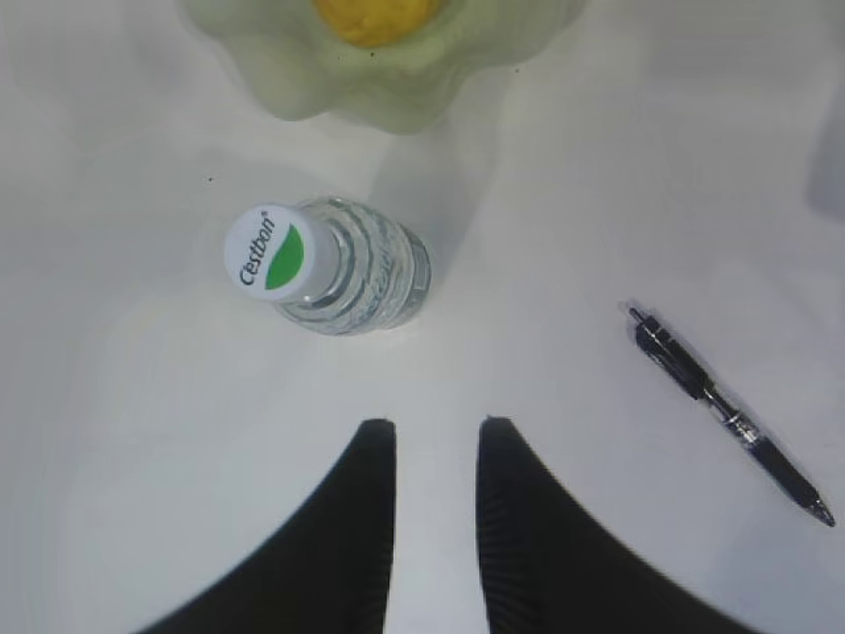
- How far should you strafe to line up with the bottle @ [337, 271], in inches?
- My estimate is 1.3 inches left.
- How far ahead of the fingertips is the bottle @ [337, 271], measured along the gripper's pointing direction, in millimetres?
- Something like 108 millimetres.
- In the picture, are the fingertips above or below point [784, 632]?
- In the picture, the fingertips are above point [784, 632].
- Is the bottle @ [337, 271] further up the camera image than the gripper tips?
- Yes.
